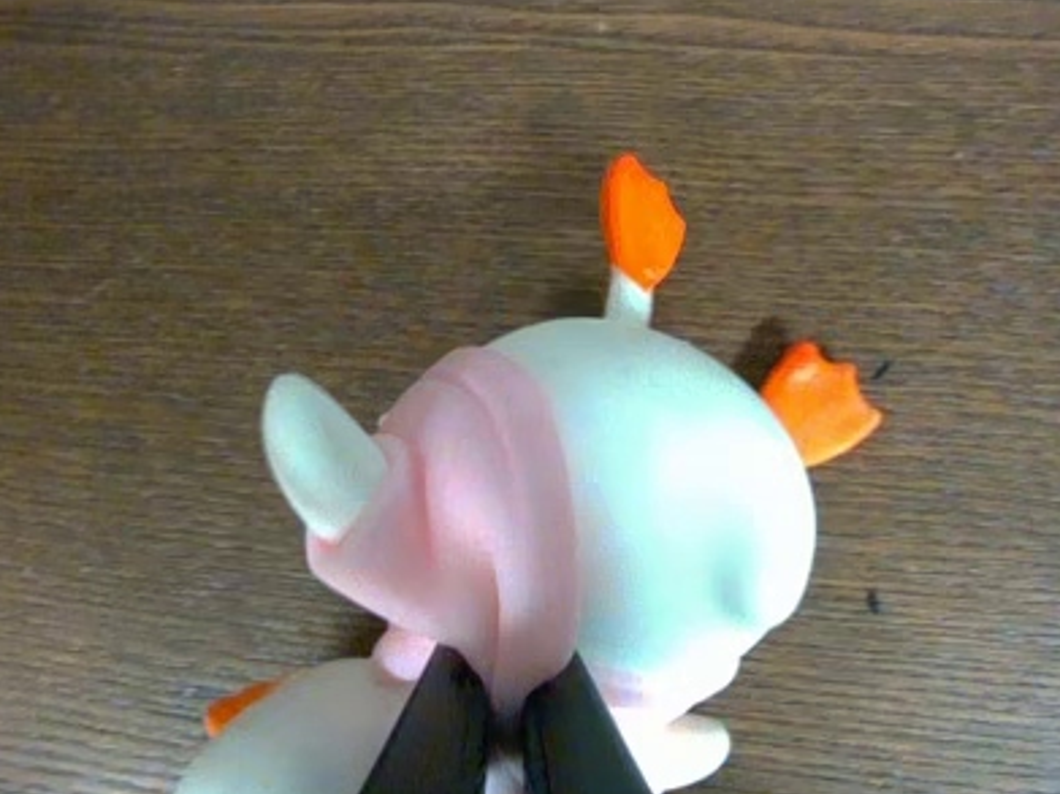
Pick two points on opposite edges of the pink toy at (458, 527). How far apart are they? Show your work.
True size ≈ 5.9 cm
Edge pixels: (267, 443), (741, 652)
Size in the image = √((741 − 267)² + (652 − 443)²) = 518 px
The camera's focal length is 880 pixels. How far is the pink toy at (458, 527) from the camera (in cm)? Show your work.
Distance = focal length × true size / size in the image = 880 × 5.9 / 518 = 10.0 cm
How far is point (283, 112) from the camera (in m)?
0.157
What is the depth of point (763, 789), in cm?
13.3
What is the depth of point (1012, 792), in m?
0.126
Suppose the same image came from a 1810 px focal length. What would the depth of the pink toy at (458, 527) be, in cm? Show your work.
Distance = focal length × true size / size in the image = 1810 × 5.9 / 518 = 20.6 cm
